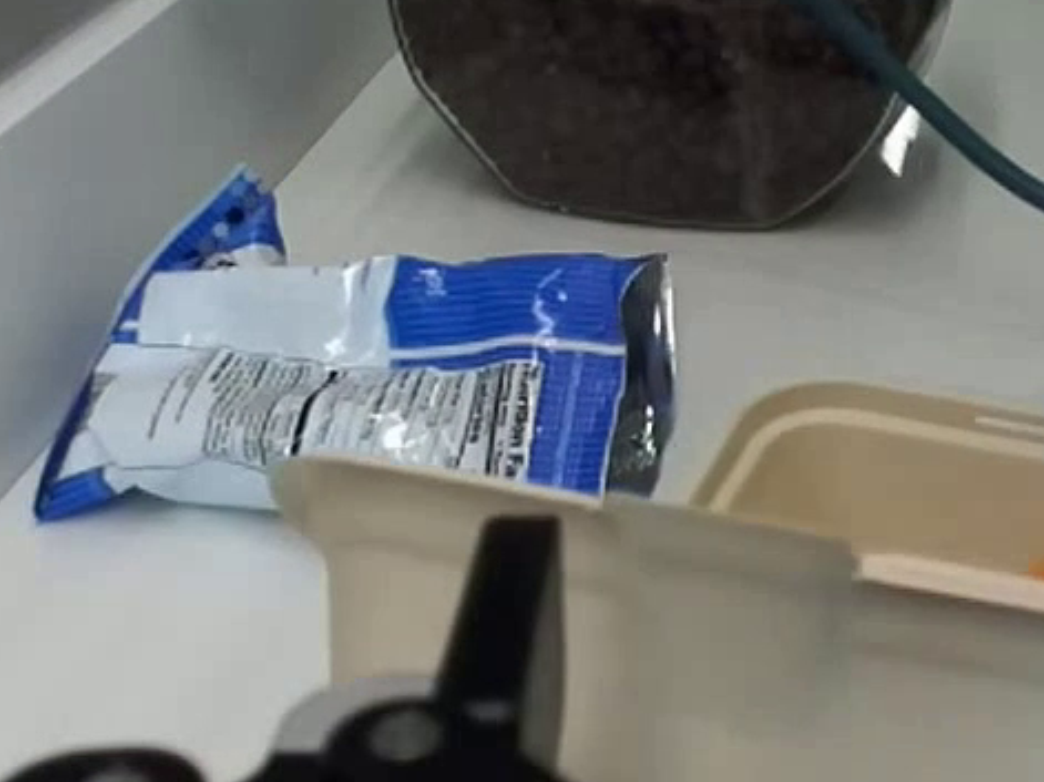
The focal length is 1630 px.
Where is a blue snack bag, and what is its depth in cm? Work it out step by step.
Position in the image: (442, 364)
Edge pixels: (104, 346), (669, 322)
Size in pixels = √((669 - 104)² + (346 - 322)²) = 566 px
True size ≈ 17.1 cm
Distance = focal length · true size / size in pixels = 1630 · 17.1 / 566 = 49.2 cm
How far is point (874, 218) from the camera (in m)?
0.654
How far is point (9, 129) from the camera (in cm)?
48.1
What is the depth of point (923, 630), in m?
0.179
